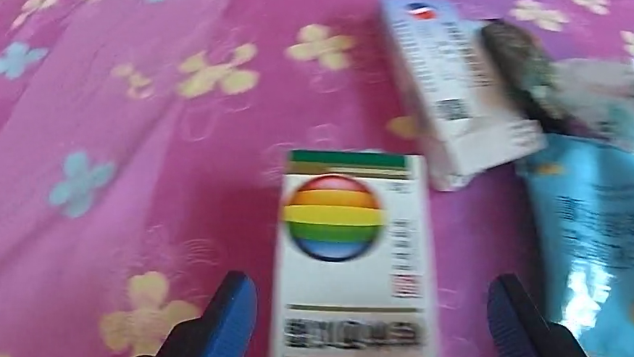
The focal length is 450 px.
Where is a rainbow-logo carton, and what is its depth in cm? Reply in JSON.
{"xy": [352, 303], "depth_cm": 13.3}
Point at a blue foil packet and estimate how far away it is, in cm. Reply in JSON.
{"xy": [616, 252], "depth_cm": 16.2}
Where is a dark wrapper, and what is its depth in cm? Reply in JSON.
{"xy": [522, 71], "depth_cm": 20.1}
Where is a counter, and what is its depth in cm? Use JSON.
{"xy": [15, 151], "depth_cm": 17.9}
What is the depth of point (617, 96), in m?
0.179
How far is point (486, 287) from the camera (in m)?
0.168
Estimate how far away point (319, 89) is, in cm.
22.2
